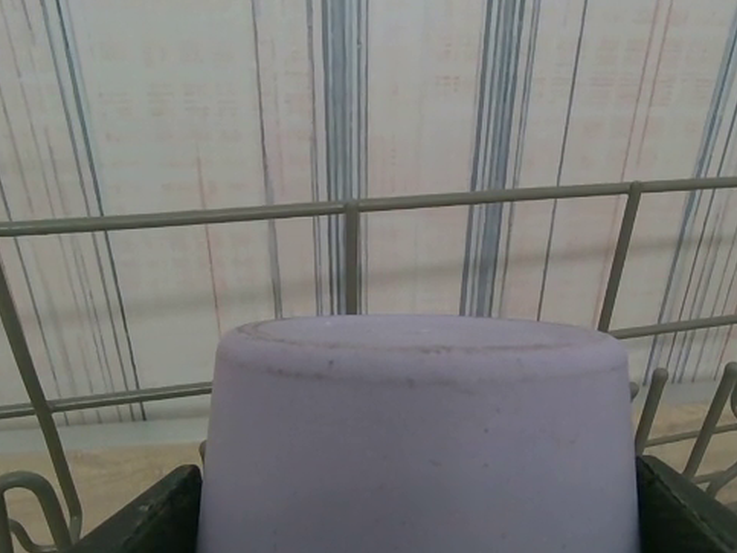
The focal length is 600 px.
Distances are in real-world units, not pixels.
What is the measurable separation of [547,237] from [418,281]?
8.1 centimetres

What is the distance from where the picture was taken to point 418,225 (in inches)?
13.35

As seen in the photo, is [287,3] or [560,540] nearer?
[560,540]

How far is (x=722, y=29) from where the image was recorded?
30.4 centimetres

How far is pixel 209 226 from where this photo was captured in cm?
32.8

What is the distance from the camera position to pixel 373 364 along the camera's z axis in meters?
0.063

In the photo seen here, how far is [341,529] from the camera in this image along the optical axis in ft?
0.202

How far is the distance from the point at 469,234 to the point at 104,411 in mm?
246

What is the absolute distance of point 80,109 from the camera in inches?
11.63

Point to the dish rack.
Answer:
(350,205)

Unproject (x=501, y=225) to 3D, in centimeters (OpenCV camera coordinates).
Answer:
(7.8, -3.0, 34.3)

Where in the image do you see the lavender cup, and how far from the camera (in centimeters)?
(414,489), 6.0 centimeters

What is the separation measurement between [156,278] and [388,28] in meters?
0.183

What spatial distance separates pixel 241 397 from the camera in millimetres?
72

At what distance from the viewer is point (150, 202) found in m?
0.319

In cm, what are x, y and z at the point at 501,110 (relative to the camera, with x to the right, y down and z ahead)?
(7.1, -8.8, 31.4)

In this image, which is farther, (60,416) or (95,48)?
(60,416)

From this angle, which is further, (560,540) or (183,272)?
(183,272)

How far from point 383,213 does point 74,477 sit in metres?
0.212
